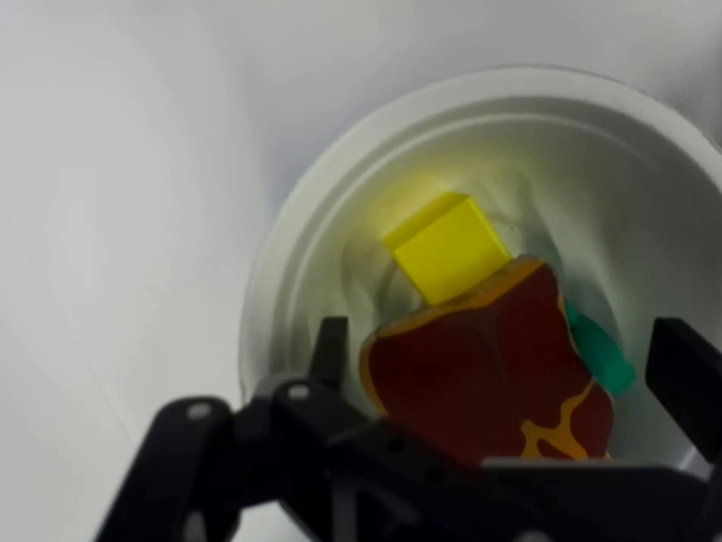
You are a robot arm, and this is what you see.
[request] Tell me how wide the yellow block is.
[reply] About 3.2 cm, judging by the image.
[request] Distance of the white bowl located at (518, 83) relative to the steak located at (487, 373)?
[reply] Straight line: 8.3 cm.
